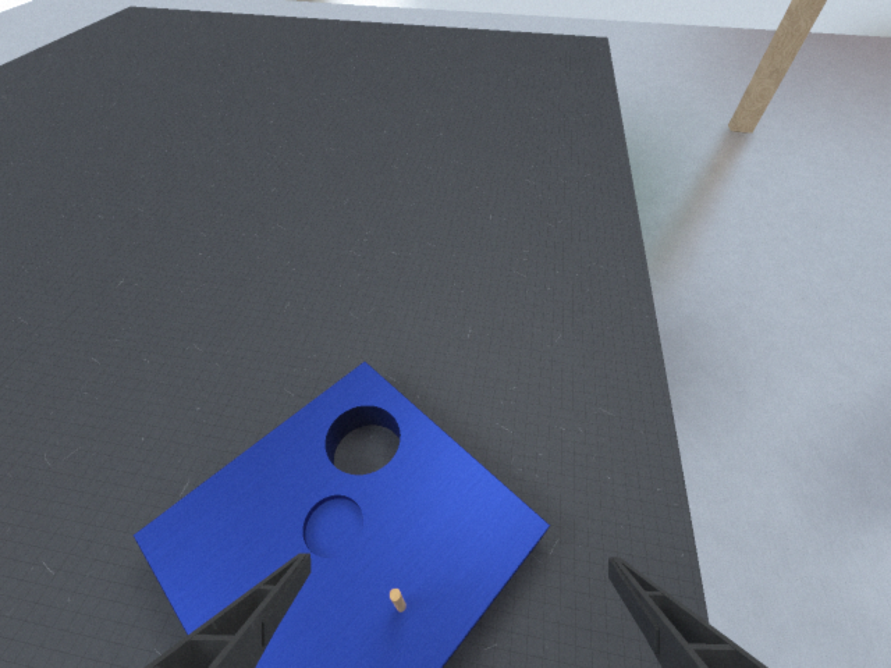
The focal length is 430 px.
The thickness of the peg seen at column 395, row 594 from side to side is 0.5 centimetres.
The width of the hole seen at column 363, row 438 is 4.5 centimetres.
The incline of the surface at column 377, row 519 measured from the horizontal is 0 degrees.
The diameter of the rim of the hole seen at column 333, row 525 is 3.2 centimetres.
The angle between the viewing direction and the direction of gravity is 39 degrees.
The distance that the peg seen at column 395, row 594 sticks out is 3.5 centimetres.
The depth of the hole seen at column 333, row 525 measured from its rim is 0.6 centimetres.
